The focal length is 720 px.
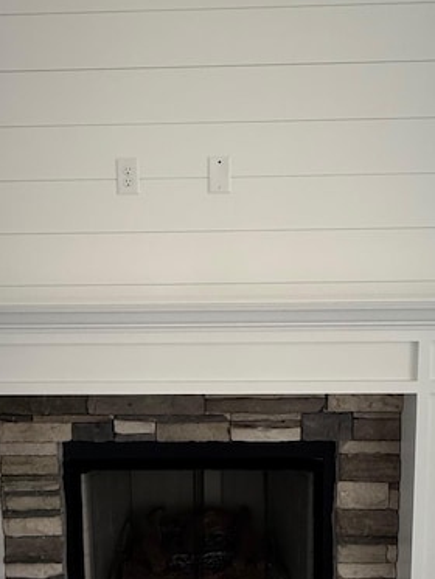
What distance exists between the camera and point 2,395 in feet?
7.24

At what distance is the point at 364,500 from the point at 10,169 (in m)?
1.53

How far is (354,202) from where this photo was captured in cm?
217

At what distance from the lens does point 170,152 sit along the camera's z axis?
7.10ft

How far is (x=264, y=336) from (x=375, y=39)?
92 centimetres

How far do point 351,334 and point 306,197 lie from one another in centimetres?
43

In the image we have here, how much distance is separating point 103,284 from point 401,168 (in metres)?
0.96

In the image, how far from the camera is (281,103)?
7.06ft

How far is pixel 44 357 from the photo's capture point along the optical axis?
7.02 feet

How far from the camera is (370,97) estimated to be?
2.15 m

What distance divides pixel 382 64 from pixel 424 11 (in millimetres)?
184

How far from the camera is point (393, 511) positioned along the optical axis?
232cm

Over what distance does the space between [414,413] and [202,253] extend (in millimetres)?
799

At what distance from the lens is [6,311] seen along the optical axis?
2061 millimetres

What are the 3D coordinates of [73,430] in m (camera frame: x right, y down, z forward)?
(-0.47, 0.46, 2.31)

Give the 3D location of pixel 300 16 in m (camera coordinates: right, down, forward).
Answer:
(0.24, -0.79, 2.14)

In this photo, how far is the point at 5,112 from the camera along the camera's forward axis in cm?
217

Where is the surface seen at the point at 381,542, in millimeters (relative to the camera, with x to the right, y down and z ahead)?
(537, 833, 2327)
